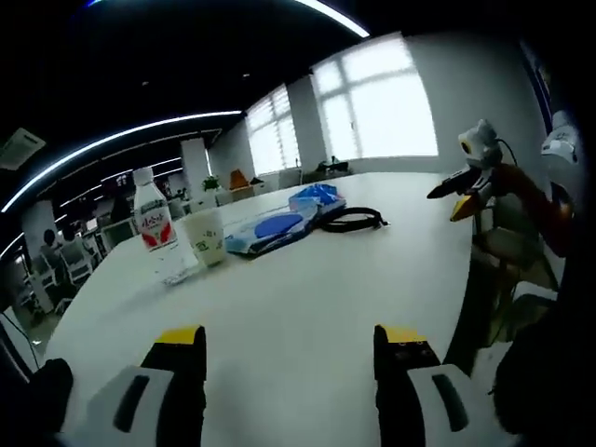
[request] point (156, 347) or point (370, 363) nearer to camera
[reply] point (156, 347)
[request] Judge whether point (248, 395) lies more than 0.08 m away from the camera. (Y/N)
[reply] Y
[request] How far into the scene is point (382, 124), counting from the camera (m)?
[reply] 1.96
[request] Given 1 m, is point (324, 135) nearer the camera than that? (Y/N)
[reply] N
[request] Point (248, 395) is how far from point (324, 135) (m)?
[reply] 3.03
[request] Depth estimate for point (360, 139), please. (Unit: m)
[reply] 2.29
[request] Please estimate how far point (360, 139) lies from point (328, 124). (Unit: m)
[reply] 0.61
[request] Give the depth of point (328, 124) relative to the camera. (Unit: m)
[reply] 2.57
